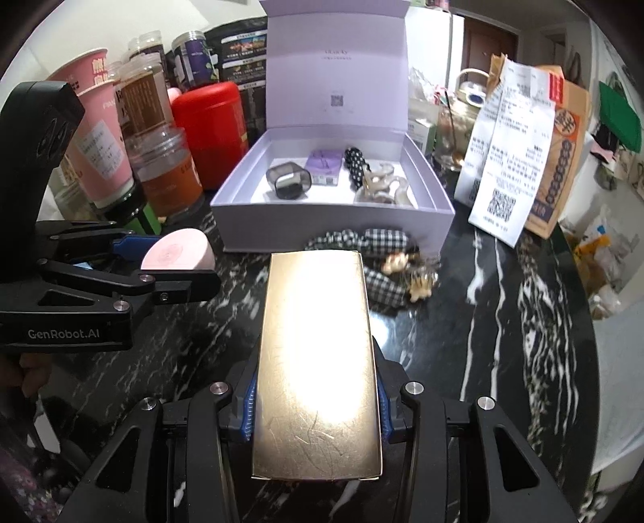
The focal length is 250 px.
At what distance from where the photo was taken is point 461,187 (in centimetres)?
27.0

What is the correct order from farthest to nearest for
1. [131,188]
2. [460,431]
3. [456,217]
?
1. [456,217]
2. [131,188]
3. [460,431]

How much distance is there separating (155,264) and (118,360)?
4.97 inches

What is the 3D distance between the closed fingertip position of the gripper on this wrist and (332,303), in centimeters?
3.8

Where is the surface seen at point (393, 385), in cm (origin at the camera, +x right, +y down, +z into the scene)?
(2.7, 3.9, 7.8)

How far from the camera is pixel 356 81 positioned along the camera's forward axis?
288mm

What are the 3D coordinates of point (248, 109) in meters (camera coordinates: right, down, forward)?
(-0.112, -0.273, 0.331)

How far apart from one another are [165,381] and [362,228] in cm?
21.0

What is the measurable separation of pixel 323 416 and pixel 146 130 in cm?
33.6

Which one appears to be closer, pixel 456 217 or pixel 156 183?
pixel 156 183

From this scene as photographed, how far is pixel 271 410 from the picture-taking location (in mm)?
76

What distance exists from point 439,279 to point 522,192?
0.165m

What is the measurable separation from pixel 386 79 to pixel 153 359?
0.458 metres

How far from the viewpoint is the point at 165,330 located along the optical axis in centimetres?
18.8

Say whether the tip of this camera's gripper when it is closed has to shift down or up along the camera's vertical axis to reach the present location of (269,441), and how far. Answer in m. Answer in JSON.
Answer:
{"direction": "down", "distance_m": 0.020}

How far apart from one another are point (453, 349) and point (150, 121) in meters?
0.395

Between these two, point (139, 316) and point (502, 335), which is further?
point (502, 335)

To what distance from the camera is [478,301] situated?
195 mm

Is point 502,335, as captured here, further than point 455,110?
No

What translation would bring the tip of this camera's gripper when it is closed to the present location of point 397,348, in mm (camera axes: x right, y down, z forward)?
(60, 19, 45)

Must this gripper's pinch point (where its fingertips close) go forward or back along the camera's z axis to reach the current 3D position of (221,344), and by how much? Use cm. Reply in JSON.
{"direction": "forward", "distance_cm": 5.2}

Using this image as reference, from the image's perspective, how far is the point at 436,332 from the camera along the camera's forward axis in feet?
0.590

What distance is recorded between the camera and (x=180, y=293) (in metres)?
0.111

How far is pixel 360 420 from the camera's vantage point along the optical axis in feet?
0.239

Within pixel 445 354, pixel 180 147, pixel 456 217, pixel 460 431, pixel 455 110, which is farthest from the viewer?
pixel 455 110

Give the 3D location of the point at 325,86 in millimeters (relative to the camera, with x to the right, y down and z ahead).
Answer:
(13, -286, 296)

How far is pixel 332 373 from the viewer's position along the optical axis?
0.084m
